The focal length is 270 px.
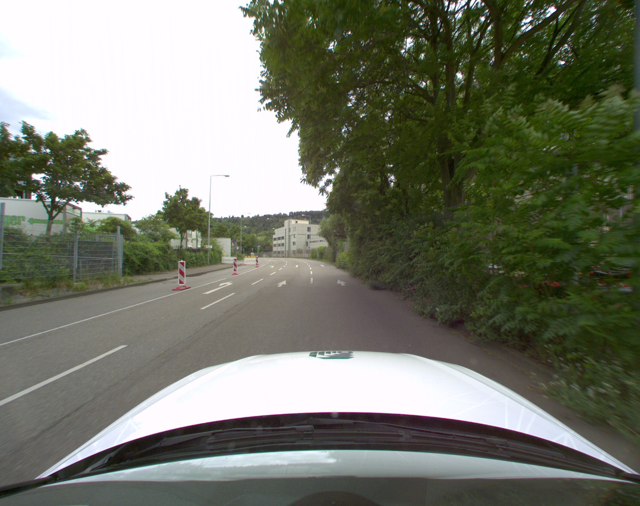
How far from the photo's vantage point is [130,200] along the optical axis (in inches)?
616

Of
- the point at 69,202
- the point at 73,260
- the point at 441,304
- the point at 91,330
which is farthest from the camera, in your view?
the point at 69,202

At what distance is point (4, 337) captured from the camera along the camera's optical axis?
5460 mm

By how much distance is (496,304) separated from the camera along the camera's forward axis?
12.2 feet

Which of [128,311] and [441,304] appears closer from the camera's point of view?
[441,304]

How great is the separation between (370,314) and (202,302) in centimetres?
563

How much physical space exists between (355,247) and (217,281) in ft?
27.5

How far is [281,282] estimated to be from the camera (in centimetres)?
1518

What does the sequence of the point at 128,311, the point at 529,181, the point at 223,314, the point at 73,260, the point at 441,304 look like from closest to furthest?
the point at 529,181 < the point at 441,304 < the point at 223,314 < the point at 128,311 < the point at 73,260

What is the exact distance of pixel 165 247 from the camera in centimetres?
2218

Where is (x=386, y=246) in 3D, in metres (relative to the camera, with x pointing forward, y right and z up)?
(9.91, 2.50, 0.24)

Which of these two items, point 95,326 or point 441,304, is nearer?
point 441,304

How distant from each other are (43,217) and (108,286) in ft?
28.2

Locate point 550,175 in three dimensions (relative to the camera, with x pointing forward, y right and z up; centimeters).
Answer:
(369, 328, 108)

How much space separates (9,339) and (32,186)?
12465 millimetres

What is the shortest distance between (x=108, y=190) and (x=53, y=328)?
1161cm

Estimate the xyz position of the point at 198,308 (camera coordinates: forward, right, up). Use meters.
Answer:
(7.94, -3.52, -1.60)

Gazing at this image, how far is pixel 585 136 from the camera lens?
2634 mm

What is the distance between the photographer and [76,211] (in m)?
18.4

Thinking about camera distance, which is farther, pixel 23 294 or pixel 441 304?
pixel 23 294

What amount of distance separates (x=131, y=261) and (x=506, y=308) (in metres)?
20.9

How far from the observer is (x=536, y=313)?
10.3 ft

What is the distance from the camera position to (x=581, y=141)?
2.66 metres
